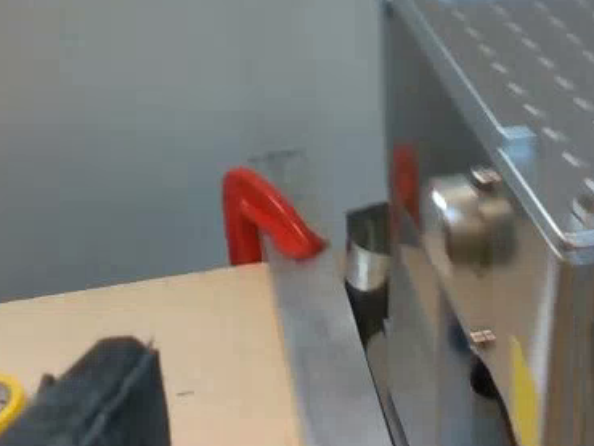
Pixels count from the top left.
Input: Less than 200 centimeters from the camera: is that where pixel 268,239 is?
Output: yes
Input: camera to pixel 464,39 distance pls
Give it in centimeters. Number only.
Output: 38.1
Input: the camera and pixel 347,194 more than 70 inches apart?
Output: no
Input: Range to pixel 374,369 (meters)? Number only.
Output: 0.631
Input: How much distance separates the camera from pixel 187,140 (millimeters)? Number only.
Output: 871
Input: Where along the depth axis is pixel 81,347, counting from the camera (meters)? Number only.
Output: 0.760
